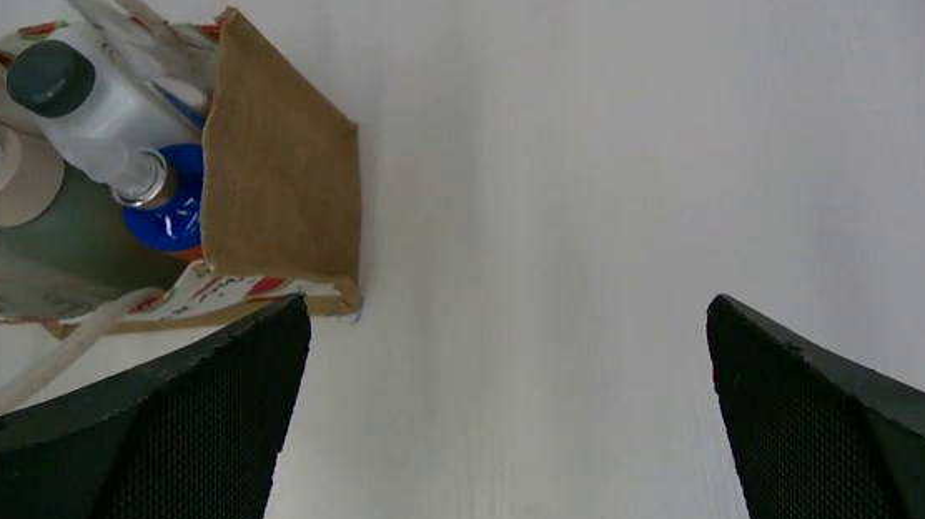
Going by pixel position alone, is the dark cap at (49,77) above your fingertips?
Yes
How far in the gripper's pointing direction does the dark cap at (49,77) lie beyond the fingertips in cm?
16 cm
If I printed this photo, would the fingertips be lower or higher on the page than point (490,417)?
Higher
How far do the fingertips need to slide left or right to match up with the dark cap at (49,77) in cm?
Left 21 cm
